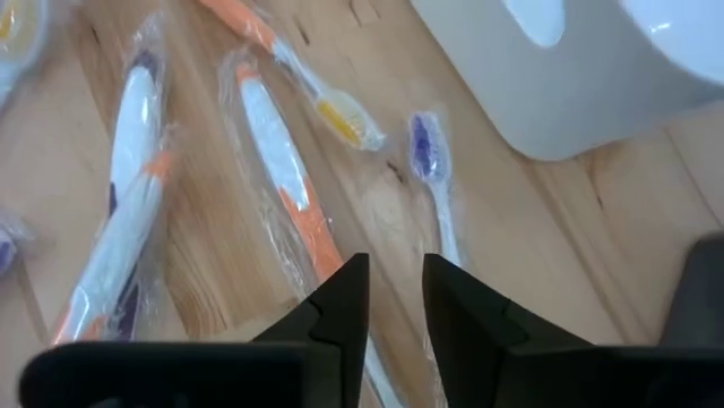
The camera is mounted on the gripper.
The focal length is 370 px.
point (389, 154) observed depth ... 159 millimetres
distance camera to point (477, 98) ... 165 millimetres
the orange-and-white brush near (283, 186) depth value ... 147 millimetres
real distance point (212, 230) to the orange-and-white brush near (283, 186) ... 33 millimetres
point (156, 303) camera range ... 136 millimetres
Euclidean distance point (264, 176) to point (389, 154) ... 54 millimetres
